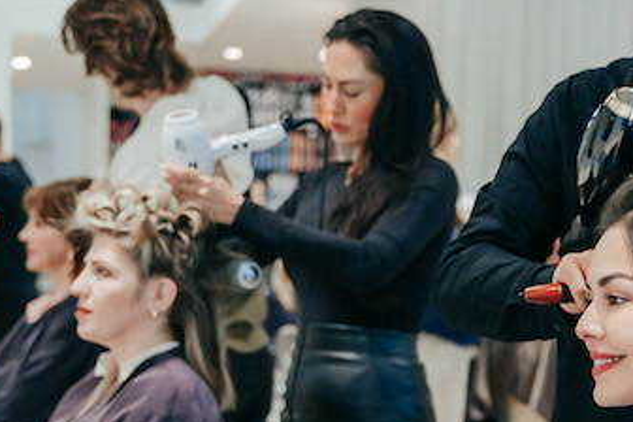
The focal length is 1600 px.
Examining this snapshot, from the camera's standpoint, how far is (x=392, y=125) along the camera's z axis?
2.62 metres

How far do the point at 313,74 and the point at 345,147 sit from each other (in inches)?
420

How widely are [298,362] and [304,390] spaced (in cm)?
6

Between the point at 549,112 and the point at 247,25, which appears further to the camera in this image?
the point at 247,25

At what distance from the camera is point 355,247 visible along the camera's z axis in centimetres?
249

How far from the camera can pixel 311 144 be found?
10.6ft

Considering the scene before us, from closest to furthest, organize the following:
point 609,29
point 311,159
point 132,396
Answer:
point 132,396 < point 311,159 < point 609,29

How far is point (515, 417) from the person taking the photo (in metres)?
4.43

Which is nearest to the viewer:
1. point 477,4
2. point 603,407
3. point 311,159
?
point 603,407

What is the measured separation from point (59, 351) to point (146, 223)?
78 centimetres

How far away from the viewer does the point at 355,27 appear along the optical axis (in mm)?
2635

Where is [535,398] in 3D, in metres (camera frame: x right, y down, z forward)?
(0.59, 0.51, 4.29)

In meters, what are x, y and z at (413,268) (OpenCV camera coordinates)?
(0.16, 0.09, 2.60)

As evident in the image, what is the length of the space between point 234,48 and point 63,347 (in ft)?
28.4

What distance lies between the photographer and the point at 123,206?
2689 mm

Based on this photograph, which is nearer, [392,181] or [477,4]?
[392,181]

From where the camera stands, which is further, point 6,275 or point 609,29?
point 609,29

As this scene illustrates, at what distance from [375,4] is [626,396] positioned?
8.06m

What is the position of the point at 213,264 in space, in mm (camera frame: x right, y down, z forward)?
(-175, 92, 2752)

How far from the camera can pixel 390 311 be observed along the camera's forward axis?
259 cm

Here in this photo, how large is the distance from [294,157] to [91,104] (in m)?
2.04

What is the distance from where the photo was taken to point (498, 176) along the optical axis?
188cm

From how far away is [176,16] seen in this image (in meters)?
11.2
